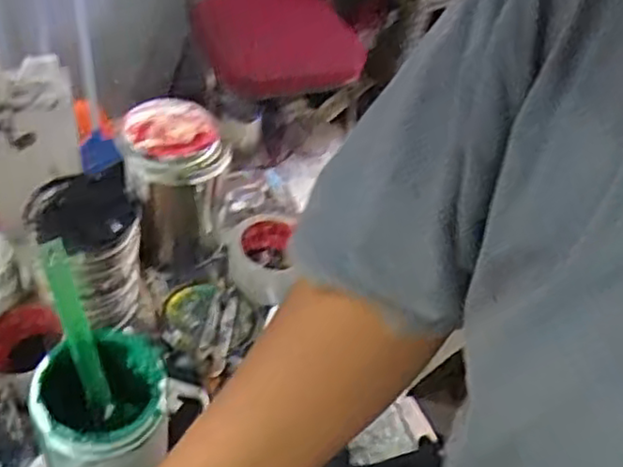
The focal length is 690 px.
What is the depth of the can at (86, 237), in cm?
68.0
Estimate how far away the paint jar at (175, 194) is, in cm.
77.2
